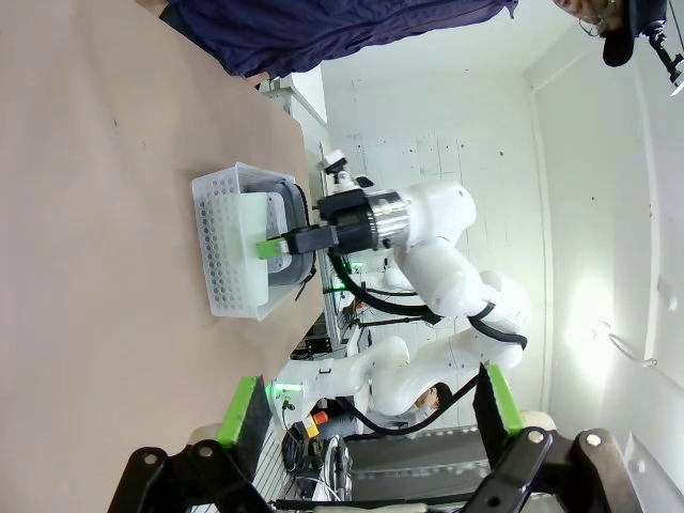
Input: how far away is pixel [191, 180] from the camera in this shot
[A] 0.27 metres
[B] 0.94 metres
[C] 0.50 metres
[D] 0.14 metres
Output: C
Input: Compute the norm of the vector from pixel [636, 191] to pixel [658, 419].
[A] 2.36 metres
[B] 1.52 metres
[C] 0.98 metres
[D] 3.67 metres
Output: B
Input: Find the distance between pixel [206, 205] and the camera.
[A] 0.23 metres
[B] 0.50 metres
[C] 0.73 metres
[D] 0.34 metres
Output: B
